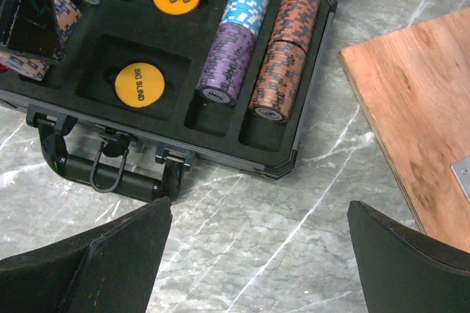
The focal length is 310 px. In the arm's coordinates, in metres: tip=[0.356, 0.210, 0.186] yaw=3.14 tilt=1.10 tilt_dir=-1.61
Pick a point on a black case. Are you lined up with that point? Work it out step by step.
Black case: pixel (126, 33)
Where the gripper would land if lowered straight down: (254, 224)
Gap right in the image ≈ -0.125 m
Gap up in the image ≈ 0.177 m
Image right, in the arm's axes = (cos(yaw), sin(yaw)) = (cos(3.14), sin(3.14)) = (-1.000, 0.002)
Image up, in the arm's axes = (-sin(yaw), cos(yaw)) = (-0.002, -1.000)
Move = gap right · image right + gap up · image up = -0.125 · (-1.000, 0.002) + 0.177 · (-0.002, -1.000) = (0.125, -0.177) m
Target = tip + move = (0.356, 0.210) + (0.125, -0.177) = (0.481, 0.033) m
Distance to move = √(0.125² + (-0.177)²) = 0.217 m
Lined up (within 0.02 m)? 0.217 ≥ 0.02, so no
